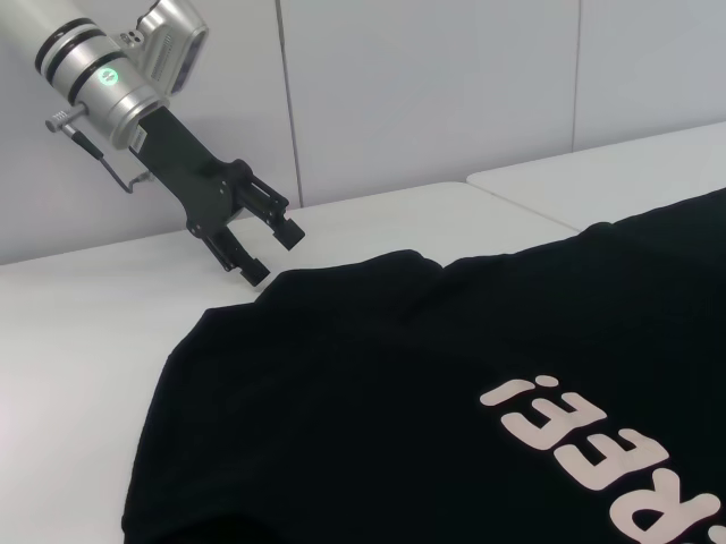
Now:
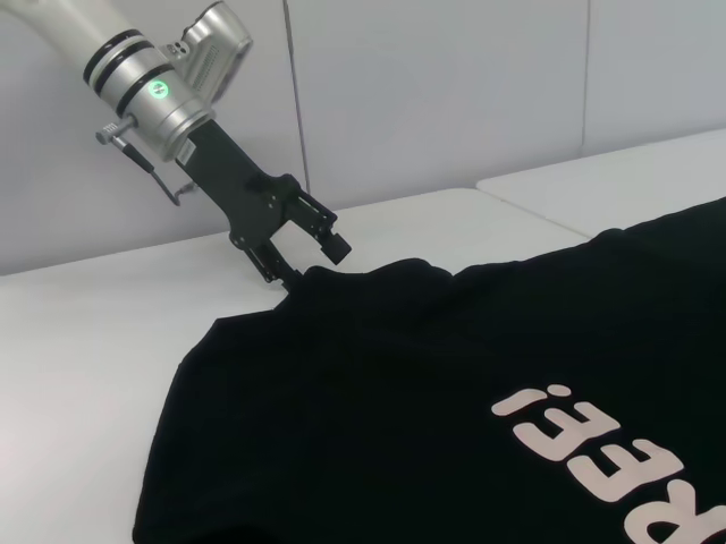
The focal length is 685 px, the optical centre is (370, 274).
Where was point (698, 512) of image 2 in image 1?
[682, 500]
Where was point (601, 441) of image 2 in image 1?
[588, 430]
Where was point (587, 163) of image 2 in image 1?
[578, 158]
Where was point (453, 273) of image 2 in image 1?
[443, 266]
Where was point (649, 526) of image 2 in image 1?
[634, 513]
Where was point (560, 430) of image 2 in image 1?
[548, 419]
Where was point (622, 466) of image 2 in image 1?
[608, 455]
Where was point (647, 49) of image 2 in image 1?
[638, 44]
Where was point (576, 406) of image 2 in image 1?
[564, 396]
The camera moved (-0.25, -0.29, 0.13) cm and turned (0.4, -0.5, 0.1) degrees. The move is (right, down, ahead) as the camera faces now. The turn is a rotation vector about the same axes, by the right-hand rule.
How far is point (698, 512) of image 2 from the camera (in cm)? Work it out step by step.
Match in image 1: (682, 500)
Lens distortion: small
Without the rotation = (682, 500) rotated by (-0.4, 0.5, -0.1) degrees = (690, 506)
Parallax in x = 690 - 698 = -8 px, too small to triangulate
Depth ≈ 32.2 cm
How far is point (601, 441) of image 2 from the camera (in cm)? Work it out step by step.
Match in image 1: (588, 430)
Lens distortion: small
Without the rotation = (588, 430) rotated by (-0.4, 0.5, -0.1) degrees = (595, 435)
Parallax in x = 595 - 601 = -6 px, too small to triangulate
Depth ≈ 37.7 cm
